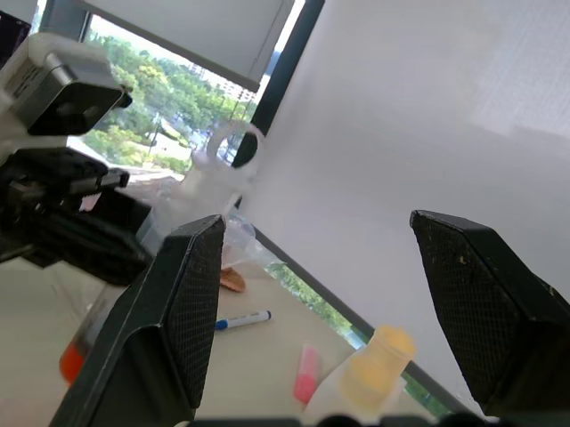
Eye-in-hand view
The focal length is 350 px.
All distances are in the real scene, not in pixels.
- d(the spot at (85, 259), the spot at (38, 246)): 2.5 centimeters
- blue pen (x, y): (243, 318)
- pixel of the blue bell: No blue bell visible
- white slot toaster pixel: Not in the image
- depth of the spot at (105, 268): 15.7 centimeters
